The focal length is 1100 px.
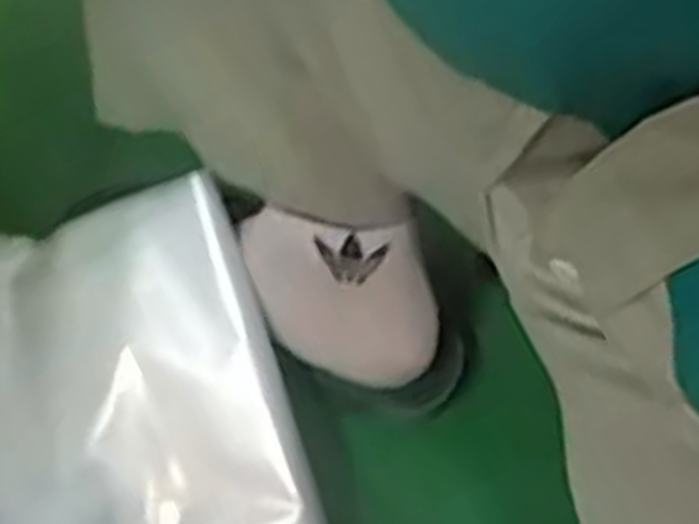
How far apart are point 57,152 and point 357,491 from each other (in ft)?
1.147

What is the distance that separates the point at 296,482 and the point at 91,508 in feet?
0.357

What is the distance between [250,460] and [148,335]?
3.35 inches

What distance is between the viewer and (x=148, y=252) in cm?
58.3

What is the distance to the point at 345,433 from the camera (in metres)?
0.646

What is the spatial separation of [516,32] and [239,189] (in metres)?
0.350

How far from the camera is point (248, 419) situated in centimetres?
57.7

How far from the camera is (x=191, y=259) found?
583 mm

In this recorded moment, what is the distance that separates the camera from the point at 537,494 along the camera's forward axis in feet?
2.093

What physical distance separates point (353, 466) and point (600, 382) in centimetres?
25.4

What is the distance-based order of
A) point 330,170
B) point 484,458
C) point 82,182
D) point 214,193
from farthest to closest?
1. point 82,182
2. point 484,458
3. point 214,193
4. point 330,170

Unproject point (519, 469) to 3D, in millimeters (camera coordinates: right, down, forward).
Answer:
(97, 120, 643)

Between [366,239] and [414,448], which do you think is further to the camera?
[414,448]

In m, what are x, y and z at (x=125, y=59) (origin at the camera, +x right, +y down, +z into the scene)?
(-0.116, -0.104, 0.573)

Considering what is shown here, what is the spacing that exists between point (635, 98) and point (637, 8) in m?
0.023

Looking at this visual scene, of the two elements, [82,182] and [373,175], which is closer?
[373,175]

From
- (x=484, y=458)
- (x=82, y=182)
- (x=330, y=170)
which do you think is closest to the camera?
(x=330, y=170)

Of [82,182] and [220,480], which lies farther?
[82,182]

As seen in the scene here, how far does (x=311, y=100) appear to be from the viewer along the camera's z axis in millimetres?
510

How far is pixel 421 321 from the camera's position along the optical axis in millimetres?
583

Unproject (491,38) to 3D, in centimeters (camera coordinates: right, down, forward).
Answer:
(3.0, -4.7, 25.0)

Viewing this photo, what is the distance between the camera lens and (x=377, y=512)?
25.04 inches

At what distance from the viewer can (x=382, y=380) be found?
59.4 centimetres
